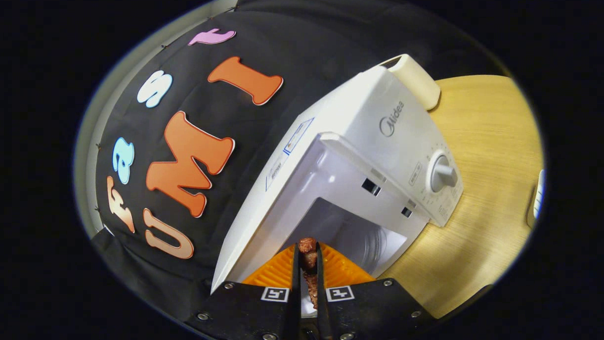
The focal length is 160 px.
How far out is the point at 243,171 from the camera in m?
0.497

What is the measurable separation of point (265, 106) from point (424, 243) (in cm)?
60.1

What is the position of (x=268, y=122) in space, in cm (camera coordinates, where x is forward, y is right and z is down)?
(49.0, -11.2, -17.7)

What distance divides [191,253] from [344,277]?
70.9 cm

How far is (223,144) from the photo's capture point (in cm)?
46.4

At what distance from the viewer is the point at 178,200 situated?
44.3 cm

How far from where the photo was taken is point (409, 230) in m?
0.181

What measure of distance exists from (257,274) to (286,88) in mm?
571

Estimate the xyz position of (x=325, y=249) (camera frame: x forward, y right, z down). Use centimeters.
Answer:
(12.1, 2.1, 7.9)

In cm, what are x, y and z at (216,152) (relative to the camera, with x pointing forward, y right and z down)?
(46.1, -28.4, -6.9)

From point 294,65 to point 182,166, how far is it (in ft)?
1.914

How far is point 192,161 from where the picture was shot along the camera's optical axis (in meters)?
0.442

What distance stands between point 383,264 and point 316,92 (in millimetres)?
602

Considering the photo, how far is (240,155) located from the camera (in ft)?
1.595

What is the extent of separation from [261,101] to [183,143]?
320 mm

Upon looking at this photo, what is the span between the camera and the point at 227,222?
0.509 m

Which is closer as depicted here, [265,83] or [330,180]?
[330,180]

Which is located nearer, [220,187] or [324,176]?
[324,176]

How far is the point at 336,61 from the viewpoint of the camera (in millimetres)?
497

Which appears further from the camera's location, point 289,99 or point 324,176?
point 289,99

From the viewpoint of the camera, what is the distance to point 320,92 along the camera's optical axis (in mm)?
511
